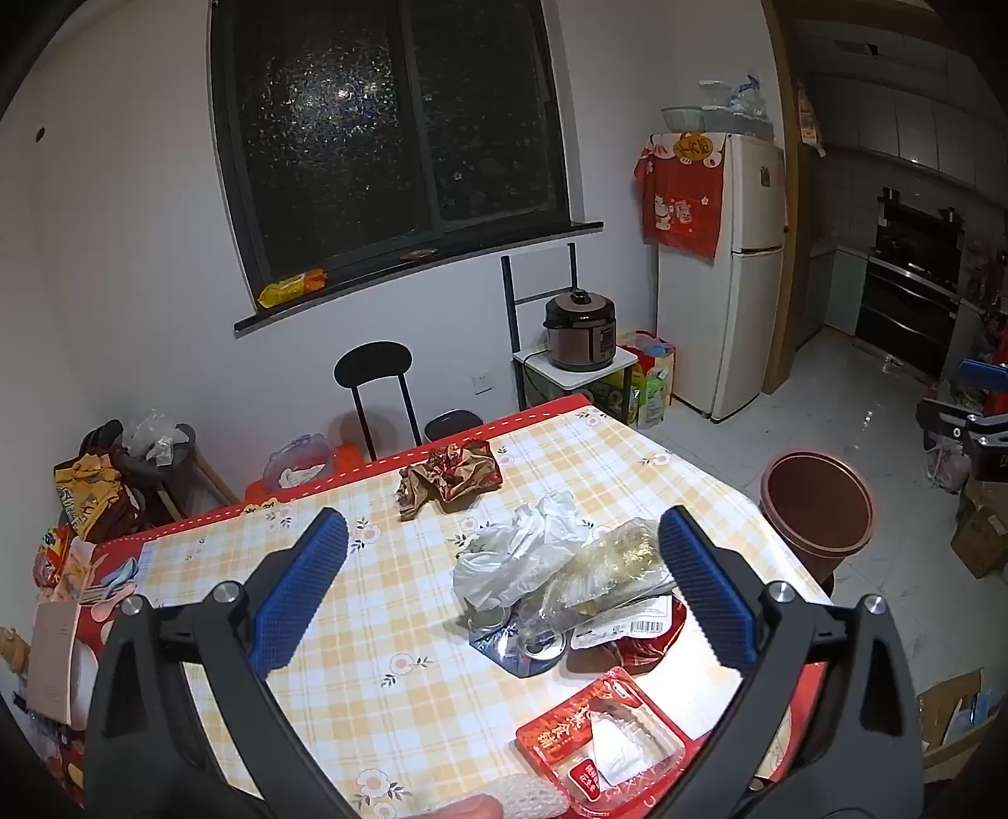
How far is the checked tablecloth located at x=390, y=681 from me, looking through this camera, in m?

0.360 m

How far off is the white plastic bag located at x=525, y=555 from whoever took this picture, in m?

0.371 m

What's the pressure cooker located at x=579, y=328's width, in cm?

27.2 cm

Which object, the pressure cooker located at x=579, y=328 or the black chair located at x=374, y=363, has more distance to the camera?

the pressure cooker

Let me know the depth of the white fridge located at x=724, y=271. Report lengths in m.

1.392 m

